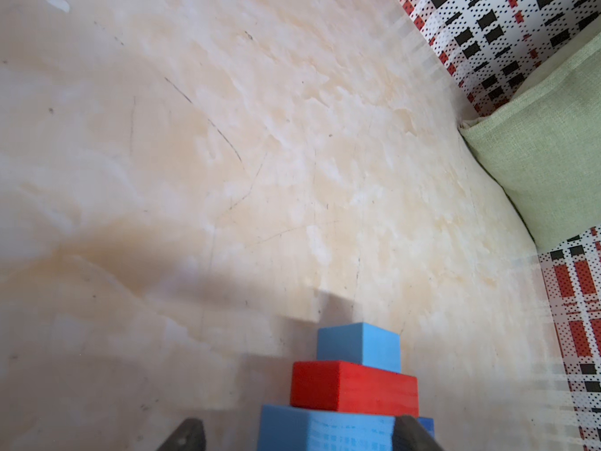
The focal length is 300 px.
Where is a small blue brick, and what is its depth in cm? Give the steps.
Position in the image: (362, 344)
Edge pixels: (317, 338), (400, 351)
Apparent size = sqrt((400 - 317)^2 + (351 - 338)^2) = 84 px
Real size ≈ 4.4 cm
Distance from the camera = focal length * real size / apparent size = 300 * 4.4 / 84 = 15.7 cm
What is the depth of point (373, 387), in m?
0.138
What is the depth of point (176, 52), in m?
0.146
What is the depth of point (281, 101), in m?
0.189
